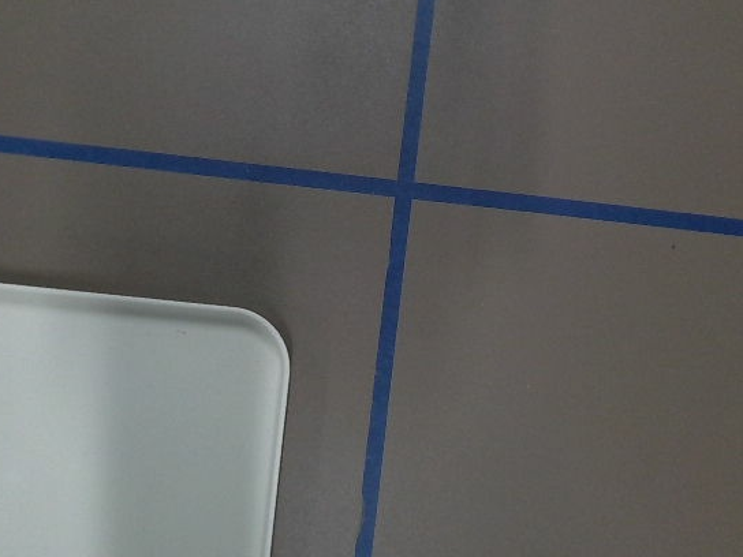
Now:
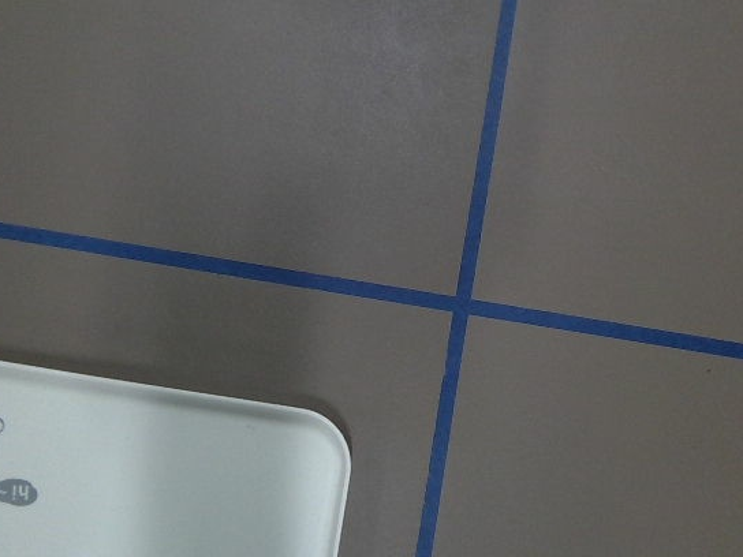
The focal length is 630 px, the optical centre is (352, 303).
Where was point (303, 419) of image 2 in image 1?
[237, 319]
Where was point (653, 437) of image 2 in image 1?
[615, 321]
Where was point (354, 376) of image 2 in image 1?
[291, 272]
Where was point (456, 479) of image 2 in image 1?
[406, 376]
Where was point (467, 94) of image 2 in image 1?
out of view
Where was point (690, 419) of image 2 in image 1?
[654, 300]
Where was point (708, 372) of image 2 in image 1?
[672, 248]
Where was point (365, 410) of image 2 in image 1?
[304, 308]
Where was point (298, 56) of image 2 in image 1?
out of view
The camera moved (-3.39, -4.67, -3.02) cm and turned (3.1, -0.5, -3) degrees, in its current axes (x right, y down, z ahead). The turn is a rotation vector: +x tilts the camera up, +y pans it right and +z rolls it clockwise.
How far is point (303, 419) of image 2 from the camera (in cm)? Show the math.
In image 1: (237, 319)
Lens distortion: small
Corrected for the turn = (237, 319) rotated by (-3.1, 0.5, 3) degrees = (241, 347)
Disparity in y = 347 - 419 = -72 px
Pixels from centre = 347 - 303 = 44 px
Depth = (focal length * move down - pixels from centre * move ahead) / disparity = (630 * (-4.67) - 44 * (-3.02)) / (-72) = (-2942.1 - (-132.88)) / (-72) = -2809.22 / (-72) = 39.0 cm
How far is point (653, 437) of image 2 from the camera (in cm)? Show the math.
In image 1: (615, 321)
Lens distortion: small
Corrected for the turn = (615, 321) rotated by (-3.1, 0.5, 3) degrees = (620, 369)
Disparity in y = 369 - 437 = -68 px
Pixels from centre = 369 - 303 = 66 px
Depth = (focal length * move down - pixels from centre * move ahead) / disparity = (630 * (-4.67) - 66 * (-3.02)) / (-68) = (-2942.1 - (-199.32)) / (-68) = -2742.78 / (-68) = 40.3 cm
